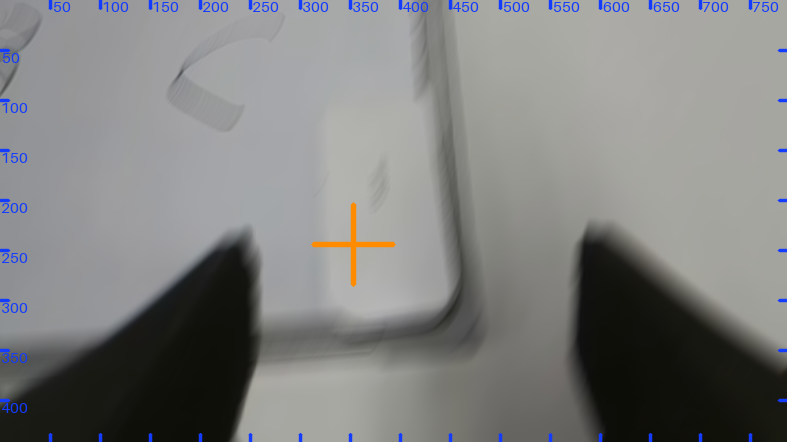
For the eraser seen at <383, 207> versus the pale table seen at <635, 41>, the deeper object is the pale table.
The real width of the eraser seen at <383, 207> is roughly 6.3cm.
